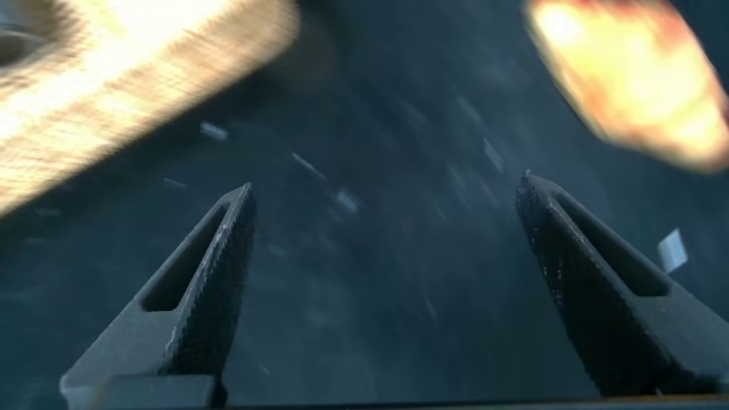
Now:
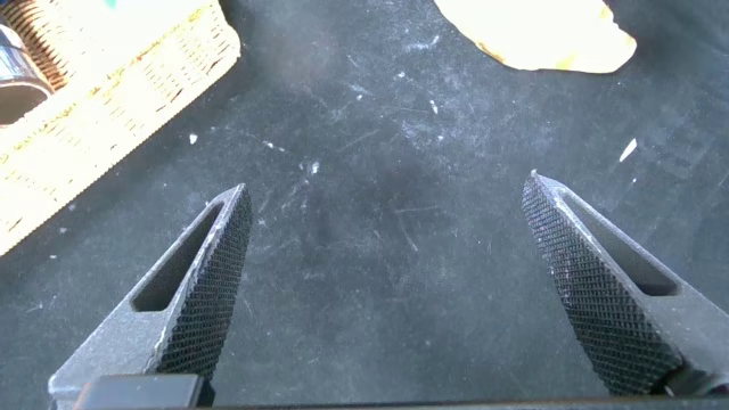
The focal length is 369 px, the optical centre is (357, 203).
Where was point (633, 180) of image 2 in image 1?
hidden
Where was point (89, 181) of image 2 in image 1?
[88, 160]
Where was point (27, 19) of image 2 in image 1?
out of view
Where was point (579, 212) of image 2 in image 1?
on the gripper
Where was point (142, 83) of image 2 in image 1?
[171, 70]
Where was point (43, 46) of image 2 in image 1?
out of view
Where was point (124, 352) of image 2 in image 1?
on the gripper
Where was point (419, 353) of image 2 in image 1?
out of view
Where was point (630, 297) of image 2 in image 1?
on the gripper
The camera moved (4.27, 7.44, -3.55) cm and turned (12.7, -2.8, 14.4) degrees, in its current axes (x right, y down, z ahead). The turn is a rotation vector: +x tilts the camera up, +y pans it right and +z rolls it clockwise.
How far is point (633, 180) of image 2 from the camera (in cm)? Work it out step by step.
In image 1: hidden, so can't triangulate
Estimated depth ≈ 26.5 cm
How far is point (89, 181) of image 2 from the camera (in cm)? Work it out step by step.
In image 1: (88, 160)
Lens distortion: small
Without the rotation = (88, 160) rotated by (-12.7, 2.8, -14.4) degrees = (118, 307)
Disparity in y = 307 − 181 = 126 px
Pixels from centre = 307 − 203 = 104 px
Depth = (focal length × move down − pixels from centre × move ahead) ÷ disparity = (369 × 7.44 − 104 × (-3.55)) ÷ 126 = (2745.36 − (-369.2)) ÷ 126 = 3114.56 ÷ 126 = 24.7 cm
